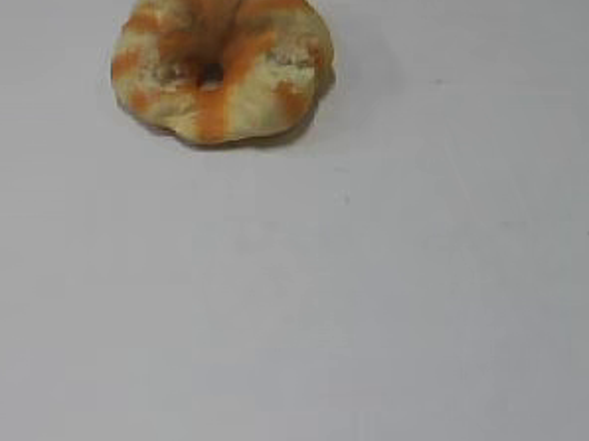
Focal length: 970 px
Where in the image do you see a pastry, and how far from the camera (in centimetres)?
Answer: (222, 46), 45.6 cm
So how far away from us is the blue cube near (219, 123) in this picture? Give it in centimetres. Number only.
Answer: no blue cube in view
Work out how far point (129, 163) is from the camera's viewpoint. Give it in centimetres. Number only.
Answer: 42.5
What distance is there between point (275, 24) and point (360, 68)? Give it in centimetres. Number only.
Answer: 5.8
